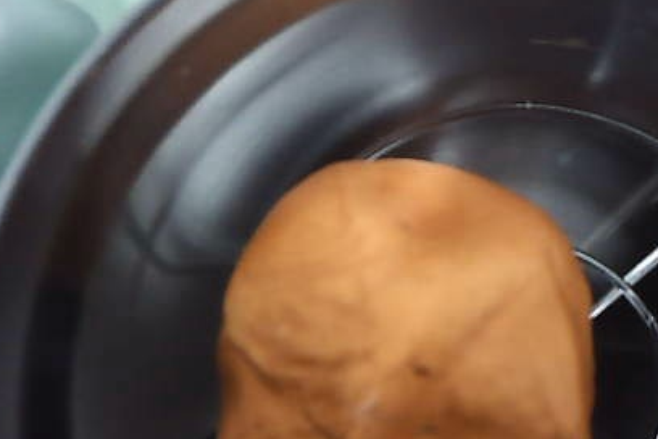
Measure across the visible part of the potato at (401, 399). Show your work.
True span ≈ 4.4 cm
Endpoints: (221, 399), (592, 399)
Span in pixels = 592 − 221 = 371 px
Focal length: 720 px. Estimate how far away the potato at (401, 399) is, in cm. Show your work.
Depth = focal length × true span / span in pixels = 720 × 4.4 / 371 = 8.5 cm
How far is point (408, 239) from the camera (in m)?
0.089
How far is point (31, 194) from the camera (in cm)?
11.2
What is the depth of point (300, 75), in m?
0.139
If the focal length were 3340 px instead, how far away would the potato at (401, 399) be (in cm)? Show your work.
Depth = focal length × true span / span in pixels = 3340 × 4.4 / 371 = 39.6 cm
